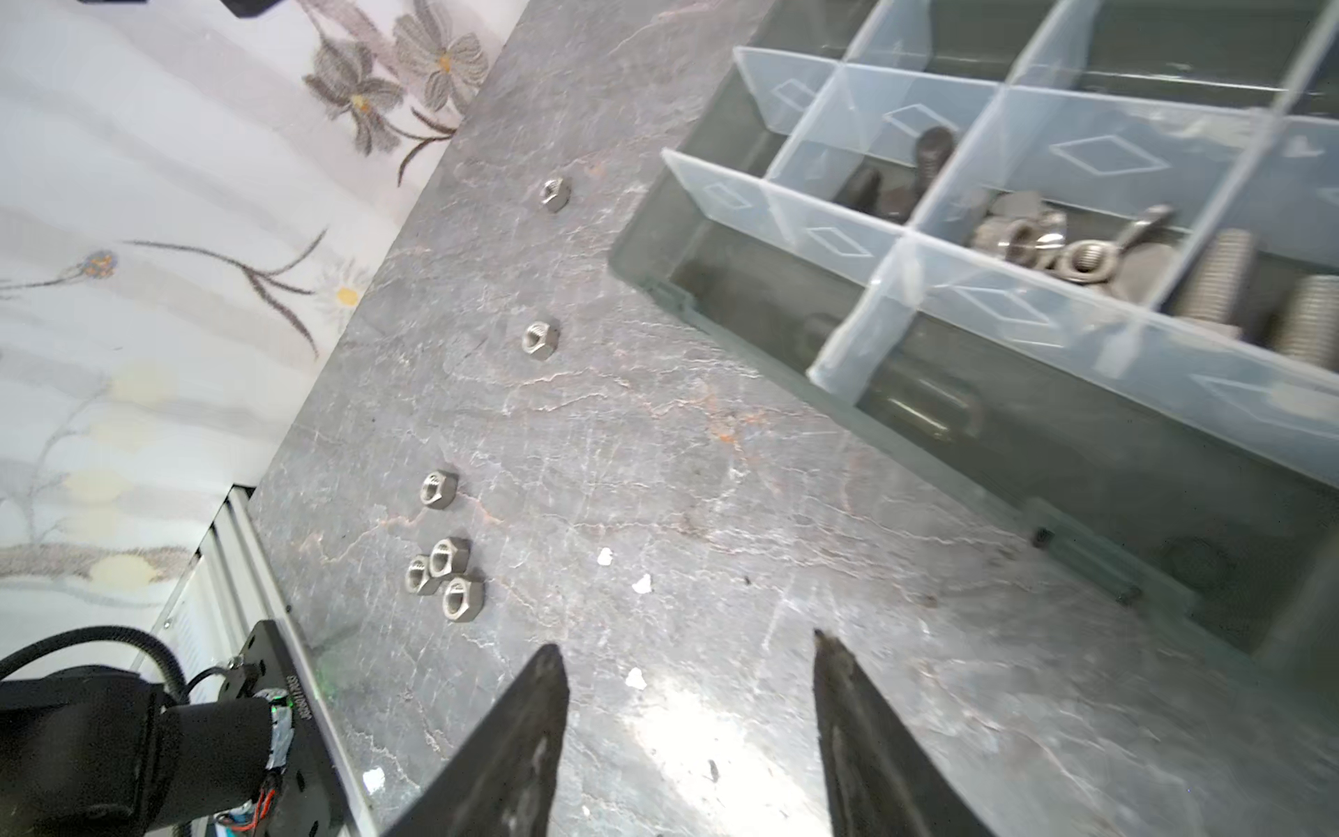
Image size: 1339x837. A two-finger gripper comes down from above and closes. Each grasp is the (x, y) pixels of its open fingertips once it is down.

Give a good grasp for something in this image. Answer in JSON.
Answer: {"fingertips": [[529, 372], [559, 317]]}

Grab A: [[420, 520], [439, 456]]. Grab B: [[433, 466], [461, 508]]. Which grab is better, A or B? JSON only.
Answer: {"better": "B", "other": "slips"}

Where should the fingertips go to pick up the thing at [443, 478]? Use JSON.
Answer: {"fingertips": [[433, 524], [454, 459]]}

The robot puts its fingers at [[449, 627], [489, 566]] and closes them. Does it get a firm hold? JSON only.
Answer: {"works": true}

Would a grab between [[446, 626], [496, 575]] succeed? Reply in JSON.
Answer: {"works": true}

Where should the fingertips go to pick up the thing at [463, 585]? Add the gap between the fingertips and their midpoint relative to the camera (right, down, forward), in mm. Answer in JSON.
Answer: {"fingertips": [[455, 636], [481, 561]], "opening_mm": 44, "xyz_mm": [-141, 118, 304]}

